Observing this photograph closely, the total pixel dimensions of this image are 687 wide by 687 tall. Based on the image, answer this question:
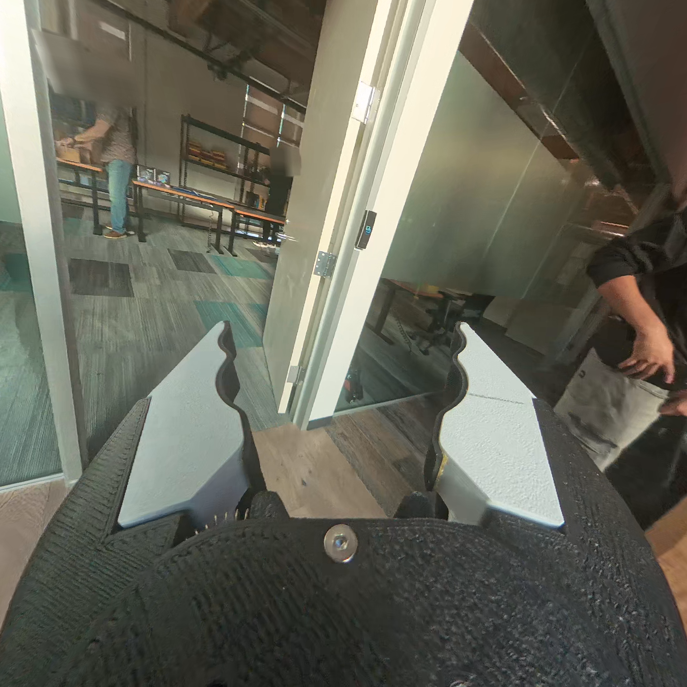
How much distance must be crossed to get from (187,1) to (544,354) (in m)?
6.715

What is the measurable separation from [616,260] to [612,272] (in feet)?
0.129

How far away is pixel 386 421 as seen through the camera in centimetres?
195.9

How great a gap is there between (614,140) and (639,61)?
1.493ft

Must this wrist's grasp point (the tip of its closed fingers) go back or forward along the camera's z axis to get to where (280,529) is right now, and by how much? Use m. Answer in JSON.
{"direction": "back", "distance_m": 0.101}

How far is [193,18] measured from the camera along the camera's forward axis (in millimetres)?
4000

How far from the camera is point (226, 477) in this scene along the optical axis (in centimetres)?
6.6

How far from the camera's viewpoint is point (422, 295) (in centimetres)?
186.5

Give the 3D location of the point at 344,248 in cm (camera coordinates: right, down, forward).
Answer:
(0.2, -41.8, 126.4)

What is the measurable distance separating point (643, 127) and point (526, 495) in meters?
3.577

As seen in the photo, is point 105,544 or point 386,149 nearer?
point 105,544

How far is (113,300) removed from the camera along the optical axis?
2.339 metres

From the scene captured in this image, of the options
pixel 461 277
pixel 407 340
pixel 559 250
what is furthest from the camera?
pixel 407 340

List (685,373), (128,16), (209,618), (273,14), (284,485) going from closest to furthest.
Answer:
1. (209,618)
2. (685,373)
3. (284,485)
4. (273,14)
5. (128,16)

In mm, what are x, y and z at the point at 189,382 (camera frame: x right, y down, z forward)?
(-49, 13, 92)

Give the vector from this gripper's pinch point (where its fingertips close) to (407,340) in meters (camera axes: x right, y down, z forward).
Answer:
(0.772, -0.019, 3.330)

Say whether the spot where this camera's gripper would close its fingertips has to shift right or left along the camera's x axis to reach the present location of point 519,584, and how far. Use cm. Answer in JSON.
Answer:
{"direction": "right", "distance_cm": 2.8}

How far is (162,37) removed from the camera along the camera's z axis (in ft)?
15.296

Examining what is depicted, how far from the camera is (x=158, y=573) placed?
0.154 feet

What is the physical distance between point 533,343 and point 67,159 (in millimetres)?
6387

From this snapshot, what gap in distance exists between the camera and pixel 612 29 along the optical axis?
149.7cm

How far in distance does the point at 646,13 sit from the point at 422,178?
1.632 meters

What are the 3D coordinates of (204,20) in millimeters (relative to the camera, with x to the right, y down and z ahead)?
(-2165, -5021, 4477)

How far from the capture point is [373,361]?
271.7 centimetres

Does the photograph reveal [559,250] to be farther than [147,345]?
Yes

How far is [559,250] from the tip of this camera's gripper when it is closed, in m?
3.075

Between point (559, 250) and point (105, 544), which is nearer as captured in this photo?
point (105, 544)
